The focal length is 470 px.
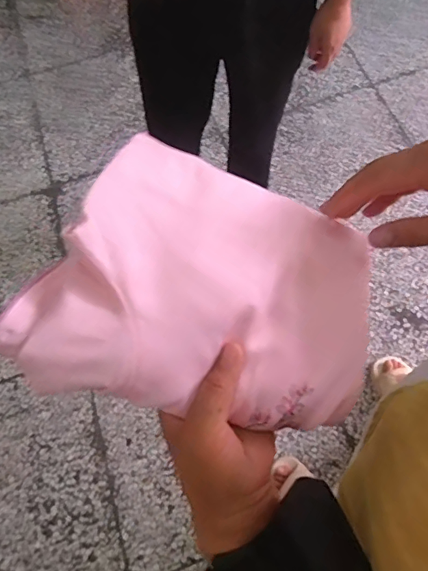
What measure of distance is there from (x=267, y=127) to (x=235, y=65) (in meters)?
0.155

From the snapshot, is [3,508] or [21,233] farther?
[21,233]

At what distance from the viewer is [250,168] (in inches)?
43.47

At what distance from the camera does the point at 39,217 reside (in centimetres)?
152.8

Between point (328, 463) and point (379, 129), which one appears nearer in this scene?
point (328, 463)

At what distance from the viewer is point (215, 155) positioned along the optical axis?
1.615m

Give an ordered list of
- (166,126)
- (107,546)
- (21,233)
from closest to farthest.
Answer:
(166,126) → (107,546) → (21,233)

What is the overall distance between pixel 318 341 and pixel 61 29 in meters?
1.972

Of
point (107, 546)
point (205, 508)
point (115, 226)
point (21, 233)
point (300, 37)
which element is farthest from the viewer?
point (21, 233)

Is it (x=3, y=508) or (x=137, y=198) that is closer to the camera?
(x=137, y=198)

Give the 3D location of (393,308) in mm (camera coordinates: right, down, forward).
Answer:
(517, 64, 1349)

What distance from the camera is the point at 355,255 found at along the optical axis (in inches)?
14.26

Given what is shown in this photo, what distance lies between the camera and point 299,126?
1598 millimetres

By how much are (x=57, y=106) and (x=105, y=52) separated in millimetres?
296

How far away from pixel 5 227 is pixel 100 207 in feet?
4.591

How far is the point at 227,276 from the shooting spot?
299 mm

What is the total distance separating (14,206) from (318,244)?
142.0cm

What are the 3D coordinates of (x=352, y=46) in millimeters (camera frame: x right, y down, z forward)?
(522, -903, 1694)

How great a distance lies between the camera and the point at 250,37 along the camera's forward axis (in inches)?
33.17

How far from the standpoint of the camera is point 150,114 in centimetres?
100.7

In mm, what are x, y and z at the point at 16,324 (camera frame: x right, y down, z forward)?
(-107, 20, 262)

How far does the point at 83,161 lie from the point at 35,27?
72.0 cm

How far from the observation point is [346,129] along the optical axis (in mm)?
1581
